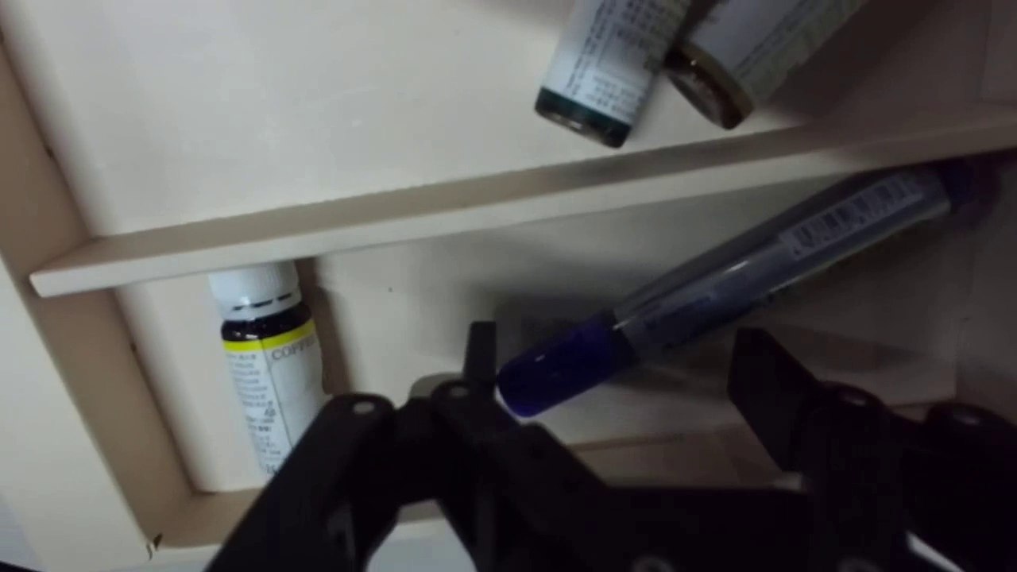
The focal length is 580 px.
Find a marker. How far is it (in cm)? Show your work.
Position in the image: (700, 294)
Edge pixels: (715, 247), (748, 313)
Apparent span = sqrt((748 - 715)^2 + (313 - 247)^2) = 74 px
Physical span: about 1.9 cm
Distance from the camera = focal length * physical span / apparent span = 580 * 1.9 / 74 = 14.9 cm
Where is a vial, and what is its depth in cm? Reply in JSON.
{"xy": [273, 373], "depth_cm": 15.5}
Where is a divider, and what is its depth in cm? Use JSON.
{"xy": [477, 210], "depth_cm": 13.7}
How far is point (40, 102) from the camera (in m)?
0.15
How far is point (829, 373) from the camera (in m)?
0.17
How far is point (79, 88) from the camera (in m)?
0.15
